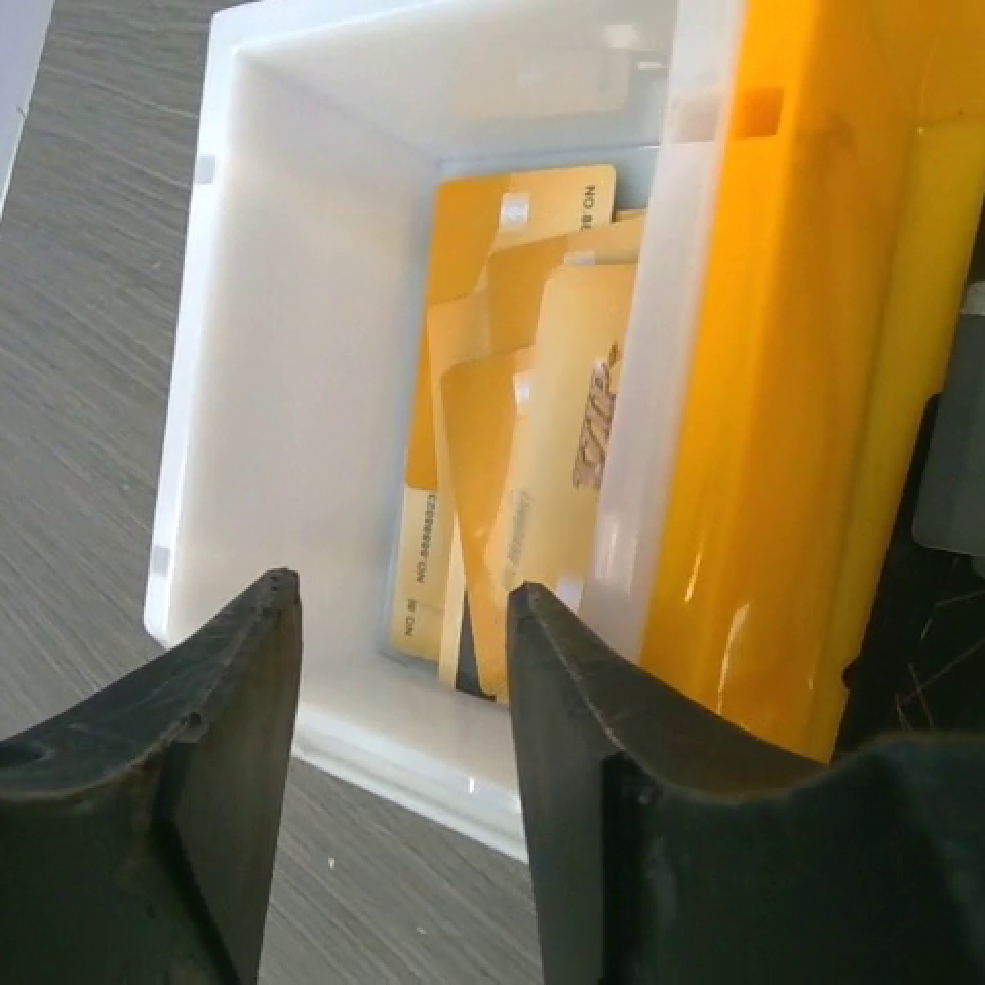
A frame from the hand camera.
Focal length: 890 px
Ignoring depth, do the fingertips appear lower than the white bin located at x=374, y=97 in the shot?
Yes.

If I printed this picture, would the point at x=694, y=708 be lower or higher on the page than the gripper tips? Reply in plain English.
In the picture, the point at x=694, y=708 appears lower than the gripper tips.

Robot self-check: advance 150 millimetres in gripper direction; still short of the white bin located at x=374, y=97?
No

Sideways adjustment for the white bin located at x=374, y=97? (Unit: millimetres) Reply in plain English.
Measured sideways from the fingers, the position of the white bin located at x=374, y=97 is 8 millimetres to the left.

